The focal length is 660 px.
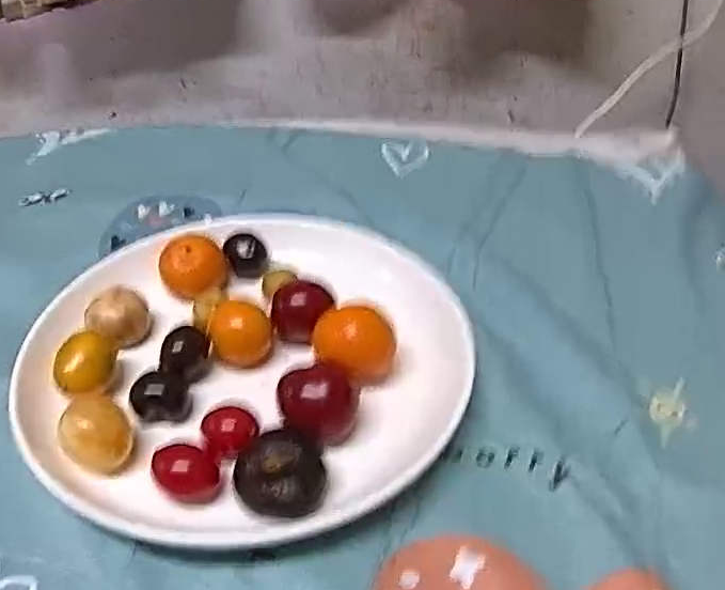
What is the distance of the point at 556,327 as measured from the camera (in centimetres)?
40.0

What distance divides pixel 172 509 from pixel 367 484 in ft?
0.313

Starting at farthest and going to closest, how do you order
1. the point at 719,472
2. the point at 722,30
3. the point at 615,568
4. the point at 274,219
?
the point at 722,30 > the point at 274,219 > the point at 719,472 > the point at 615,568

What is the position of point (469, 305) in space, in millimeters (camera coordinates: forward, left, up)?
(421, -69, -5)

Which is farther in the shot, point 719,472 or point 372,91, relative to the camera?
point 372,91

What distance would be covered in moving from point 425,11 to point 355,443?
0.873 meters

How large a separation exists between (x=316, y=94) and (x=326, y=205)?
664mm

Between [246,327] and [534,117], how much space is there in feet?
2.967

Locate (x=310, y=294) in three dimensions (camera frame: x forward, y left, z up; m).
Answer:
(0.374, 0.030, 0.000)

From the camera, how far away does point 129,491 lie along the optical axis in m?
0.300

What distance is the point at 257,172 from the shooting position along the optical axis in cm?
54.9

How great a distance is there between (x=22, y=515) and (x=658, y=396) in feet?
1.186

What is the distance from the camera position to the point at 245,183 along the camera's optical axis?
0.531 m

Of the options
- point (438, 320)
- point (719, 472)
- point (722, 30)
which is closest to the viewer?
point (719, 472)

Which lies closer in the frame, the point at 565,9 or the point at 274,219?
the point at 274,219

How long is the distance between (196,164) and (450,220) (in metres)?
0.232

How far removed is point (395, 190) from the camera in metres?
0.538

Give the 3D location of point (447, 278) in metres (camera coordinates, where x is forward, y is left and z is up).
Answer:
(0.440, -0.057, 0.012)

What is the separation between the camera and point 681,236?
1.589 ft

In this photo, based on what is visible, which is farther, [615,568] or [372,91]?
[372,91]

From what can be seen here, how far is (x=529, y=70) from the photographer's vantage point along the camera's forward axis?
1.057m

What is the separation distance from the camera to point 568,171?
564 mm

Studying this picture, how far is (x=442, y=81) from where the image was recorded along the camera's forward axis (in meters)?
1.081
